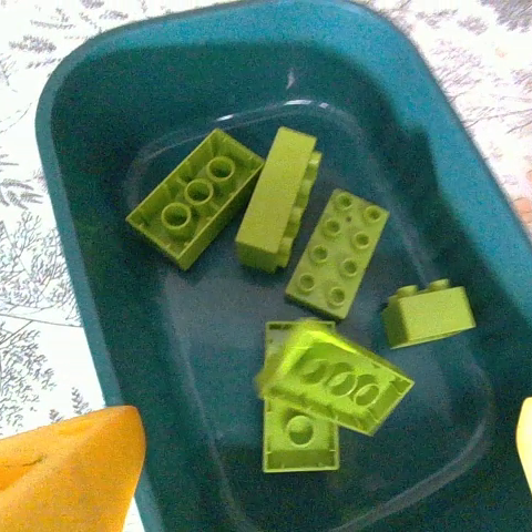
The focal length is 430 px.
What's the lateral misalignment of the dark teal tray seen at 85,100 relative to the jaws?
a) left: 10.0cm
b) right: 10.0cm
a)
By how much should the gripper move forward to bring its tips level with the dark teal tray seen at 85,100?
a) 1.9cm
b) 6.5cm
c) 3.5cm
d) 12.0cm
d)
